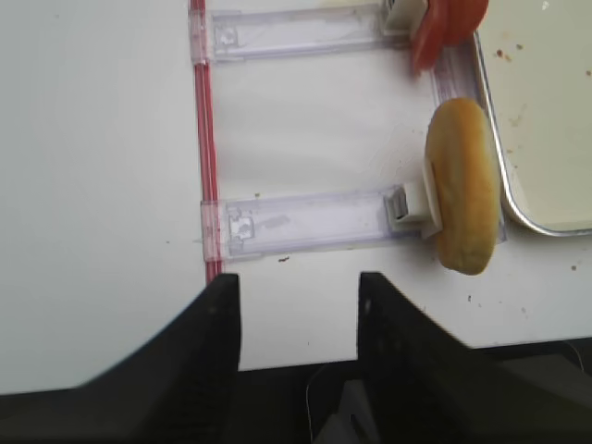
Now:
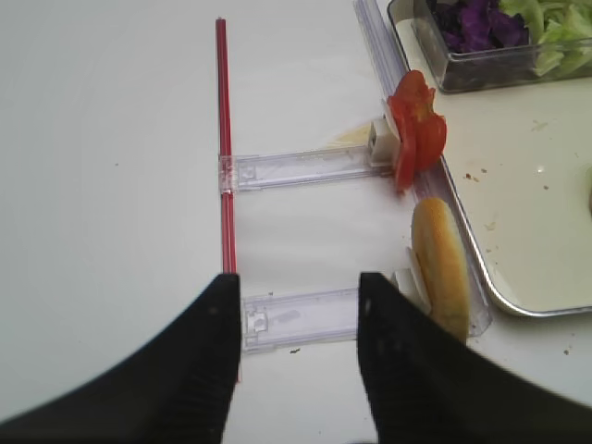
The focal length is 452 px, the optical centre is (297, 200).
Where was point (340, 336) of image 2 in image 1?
[336, 245]
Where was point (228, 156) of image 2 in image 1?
[200, 11]
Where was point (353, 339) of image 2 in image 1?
[348, 249]
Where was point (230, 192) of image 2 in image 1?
[206, 63]
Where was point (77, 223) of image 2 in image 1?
[15, 97]
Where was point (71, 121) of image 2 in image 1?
out of view
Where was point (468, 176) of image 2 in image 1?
[499, 53]
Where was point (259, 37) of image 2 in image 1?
out of view
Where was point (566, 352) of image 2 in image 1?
[573, 268]
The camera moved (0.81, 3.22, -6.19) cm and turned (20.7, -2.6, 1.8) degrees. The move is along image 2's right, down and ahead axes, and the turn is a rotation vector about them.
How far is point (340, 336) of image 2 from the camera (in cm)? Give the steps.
Same point in image 1: (336, 245)
Lens distortion: small
Corrected for the turn = (336, 245) rotated by (-20.7, 2.6, -1.8) degrees = (367, 423)
Shift in y = 423 - 336 = 87 px
Pixels from centre = 423 - 200 = 223 px
Depth = (focal length · move down - pixels from centre · move ahead) / shift = (452 · 3.22 - 223 · (-6.19)) / 87 = (1455.44 - (-1380.37)) / 87 = 2835.81 / 87 = 32.6 cm
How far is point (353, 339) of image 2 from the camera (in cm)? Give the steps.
Same point in image 1: (348, 249)
Lens distortion: small
Corrected for the turn = (348, 249) rotated by (-20.7, 2.6, -1.8) degrees = (381, 428)
Shift in y = 428 - 339 = 89 px
Pixels from centre = 428 - 200 = 228 px
Depth = (focal length · move down - pixels from centre · move ahead) / shift = (452 · 3.22 - 228 · (-6.19)) / 89 = (1455.44 - (-1411.32)) / 89 = 2866.76 / 89 = 32.2 cm
